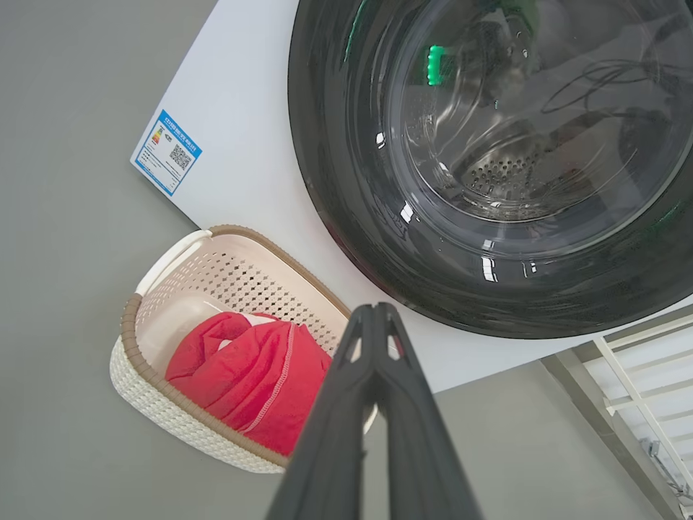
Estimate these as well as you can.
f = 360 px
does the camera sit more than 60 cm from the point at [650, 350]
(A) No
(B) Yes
(B)
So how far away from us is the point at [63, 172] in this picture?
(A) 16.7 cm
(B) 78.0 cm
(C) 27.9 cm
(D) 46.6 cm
(D)
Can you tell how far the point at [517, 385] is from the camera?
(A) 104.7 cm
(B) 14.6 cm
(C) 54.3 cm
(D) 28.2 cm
(A)
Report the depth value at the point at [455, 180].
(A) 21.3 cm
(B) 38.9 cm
(B)
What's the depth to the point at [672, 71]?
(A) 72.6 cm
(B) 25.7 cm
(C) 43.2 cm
(B)
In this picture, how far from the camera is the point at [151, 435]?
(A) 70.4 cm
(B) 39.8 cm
(B)
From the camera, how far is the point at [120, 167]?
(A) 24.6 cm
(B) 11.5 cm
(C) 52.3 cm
(C)
